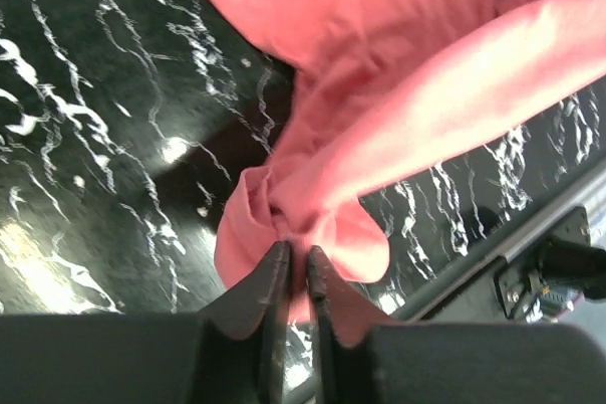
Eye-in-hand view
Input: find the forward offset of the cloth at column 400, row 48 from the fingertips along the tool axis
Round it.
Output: Roughly 22 centimetres.
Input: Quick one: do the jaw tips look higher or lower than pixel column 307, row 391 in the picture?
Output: In the picture, the jaw tips appear higher than pixel column 307, row 391.
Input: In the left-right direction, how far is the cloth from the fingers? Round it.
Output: 8 centimetres right, approximately.
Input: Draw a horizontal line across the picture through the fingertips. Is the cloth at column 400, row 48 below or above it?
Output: In the picture, the cloth at column 400, row 48 is above the fingertips.
